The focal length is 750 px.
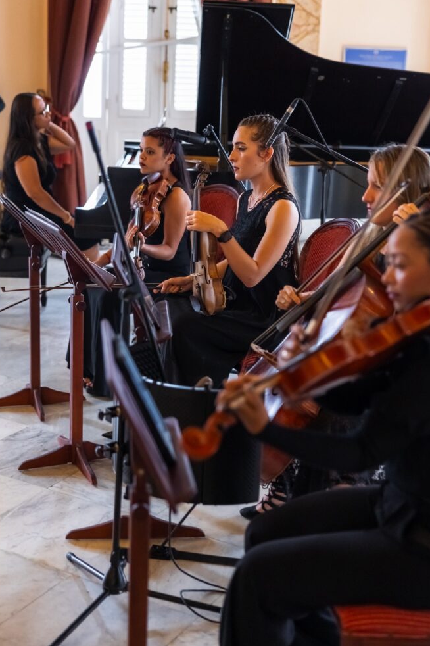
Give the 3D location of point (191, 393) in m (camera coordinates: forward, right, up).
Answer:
(1.84, -0.06, -0.17)

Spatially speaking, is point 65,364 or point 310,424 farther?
point 65,364

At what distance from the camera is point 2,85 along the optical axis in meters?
6.36

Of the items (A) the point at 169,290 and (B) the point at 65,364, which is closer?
(A) the point at 169,290

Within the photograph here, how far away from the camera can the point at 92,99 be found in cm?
658

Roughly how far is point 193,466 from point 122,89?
526 cm

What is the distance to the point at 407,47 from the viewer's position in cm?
627

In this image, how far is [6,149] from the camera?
4.25 metres

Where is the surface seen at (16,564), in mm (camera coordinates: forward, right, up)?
(2141, -564, -685)

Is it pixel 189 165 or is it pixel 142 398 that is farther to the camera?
pixel 189 165

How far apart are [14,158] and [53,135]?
2.14ft

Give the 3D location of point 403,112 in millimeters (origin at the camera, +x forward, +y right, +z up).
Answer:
(4703, 1177, 1312)

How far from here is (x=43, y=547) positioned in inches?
87.9

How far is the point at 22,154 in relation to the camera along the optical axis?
4.18 m

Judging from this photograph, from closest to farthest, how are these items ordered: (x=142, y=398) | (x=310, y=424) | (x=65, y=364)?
(x=142, y=398) < (x=310, y=424) < (x=65, y=364)

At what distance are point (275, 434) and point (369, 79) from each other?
11.8 ft

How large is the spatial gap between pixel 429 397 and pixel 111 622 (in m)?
1.08

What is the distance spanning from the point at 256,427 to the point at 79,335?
4.74 feet

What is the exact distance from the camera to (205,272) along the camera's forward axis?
260 centimetres

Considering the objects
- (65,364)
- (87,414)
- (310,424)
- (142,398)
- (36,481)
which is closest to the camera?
(142,398)

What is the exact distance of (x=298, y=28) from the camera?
6034 millimetres

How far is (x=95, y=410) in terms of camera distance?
128 inches

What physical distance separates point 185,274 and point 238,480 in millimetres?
1589
